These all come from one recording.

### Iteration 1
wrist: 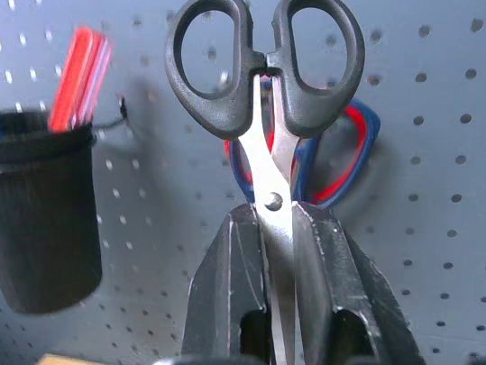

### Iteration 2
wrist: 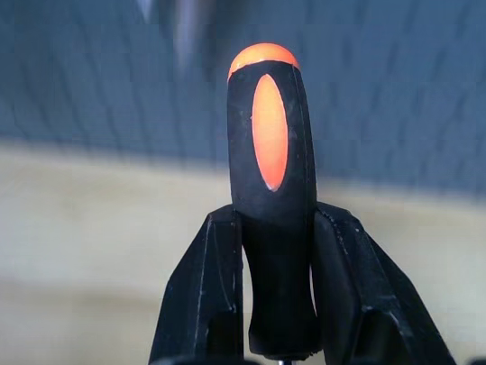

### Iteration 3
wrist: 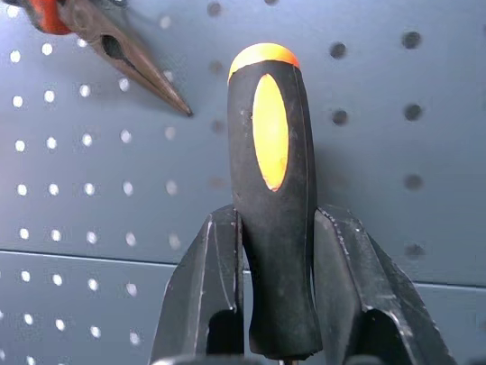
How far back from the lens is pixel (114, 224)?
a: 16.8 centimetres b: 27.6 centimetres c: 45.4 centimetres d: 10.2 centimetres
a: 16.8 centimetres
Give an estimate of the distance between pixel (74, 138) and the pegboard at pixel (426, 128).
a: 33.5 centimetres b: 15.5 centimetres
b: 15.5 centimetres
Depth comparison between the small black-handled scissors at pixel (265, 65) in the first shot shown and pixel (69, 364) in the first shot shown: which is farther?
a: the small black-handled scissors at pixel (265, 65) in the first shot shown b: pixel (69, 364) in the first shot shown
b: pixel (69, 364) in the first shot shown
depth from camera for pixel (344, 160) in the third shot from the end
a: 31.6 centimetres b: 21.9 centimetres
b: 21.9 centimetres
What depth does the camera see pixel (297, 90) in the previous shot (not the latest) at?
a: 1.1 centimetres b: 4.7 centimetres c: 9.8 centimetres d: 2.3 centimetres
c: 9.8 centimetres
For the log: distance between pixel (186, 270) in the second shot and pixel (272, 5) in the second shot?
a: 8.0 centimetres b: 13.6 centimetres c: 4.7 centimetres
b: 13.6 centimetres
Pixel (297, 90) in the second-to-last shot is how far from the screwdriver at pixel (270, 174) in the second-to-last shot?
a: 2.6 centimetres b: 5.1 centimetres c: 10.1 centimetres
a: 2.6 centimetres
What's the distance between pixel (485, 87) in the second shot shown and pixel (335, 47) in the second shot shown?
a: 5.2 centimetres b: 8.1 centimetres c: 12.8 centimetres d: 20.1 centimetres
b: 8.1 centimetres
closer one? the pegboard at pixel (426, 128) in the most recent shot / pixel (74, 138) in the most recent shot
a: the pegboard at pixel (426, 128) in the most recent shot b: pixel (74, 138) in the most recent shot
a: the pegboard at pixel (426, 128) in the most recent shot
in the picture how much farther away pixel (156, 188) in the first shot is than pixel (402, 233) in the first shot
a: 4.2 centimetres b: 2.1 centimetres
a: 4.2 centimetres
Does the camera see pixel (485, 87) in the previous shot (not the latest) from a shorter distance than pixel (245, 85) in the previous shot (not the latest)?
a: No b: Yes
a: No
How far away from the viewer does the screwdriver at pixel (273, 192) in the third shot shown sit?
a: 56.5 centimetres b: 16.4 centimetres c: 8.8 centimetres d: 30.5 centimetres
c: 8.8 centimetres
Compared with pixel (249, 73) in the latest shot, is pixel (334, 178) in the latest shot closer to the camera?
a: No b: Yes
a: No
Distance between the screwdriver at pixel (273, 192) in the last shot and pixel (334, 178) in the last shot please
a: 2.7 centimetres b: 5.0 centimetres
b: 5.0 centimetres
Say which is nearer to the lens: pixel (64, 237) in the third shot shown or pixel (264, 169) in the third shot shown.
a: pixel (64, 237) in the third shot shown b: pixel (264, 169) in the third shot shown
b: pixel (264, 169) in the third shot shown
